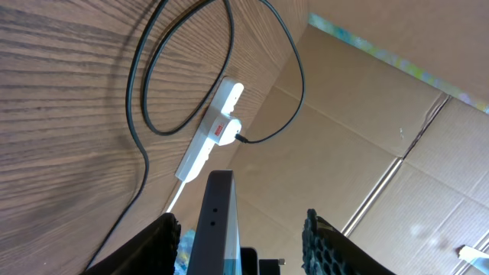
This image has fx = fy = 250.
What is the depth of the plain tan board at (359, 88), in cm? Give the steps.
Actual span ≈ 20.4 cm
Edge pixels: (342, 123), (375, 58)
Span in the image = √((375 − 342)² + (123 − 58)²) = 73 px
Depth = focal length × actual span ÷ span in the image = 250 × 20.4 ÷ 73 = 69.9 cm
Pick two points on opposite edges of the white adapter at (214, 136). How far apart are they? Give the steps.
Actual span ≈ 20.0 cm
Edge pixels: (193, 179), (241, 84)
Span in the image = √((241 − 193)² + (179 − 84)²) = 106 px
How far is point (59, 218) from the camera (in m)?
0.24
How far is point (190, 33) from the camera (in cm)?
26.9
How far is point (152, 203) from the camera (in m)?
0.43
